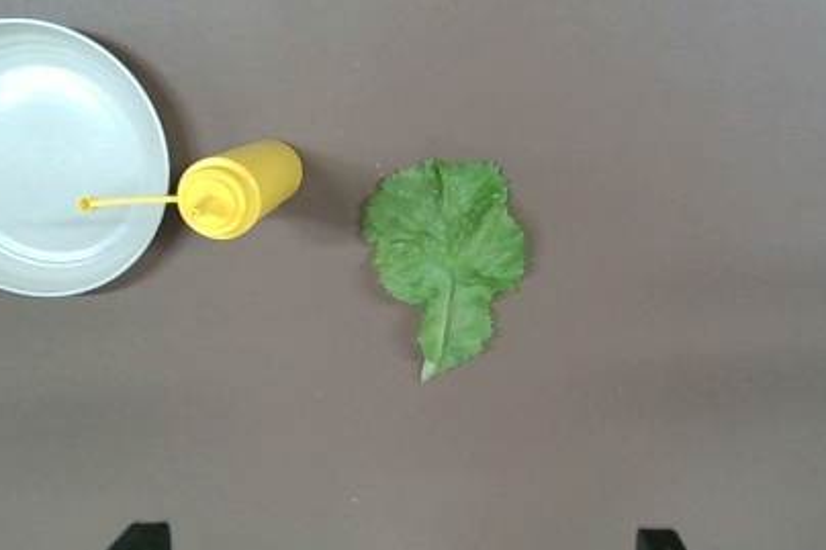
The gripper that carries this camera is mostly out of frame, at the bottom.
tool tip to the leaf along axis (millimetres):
423
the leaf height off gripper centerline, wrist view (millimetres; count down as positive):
-29
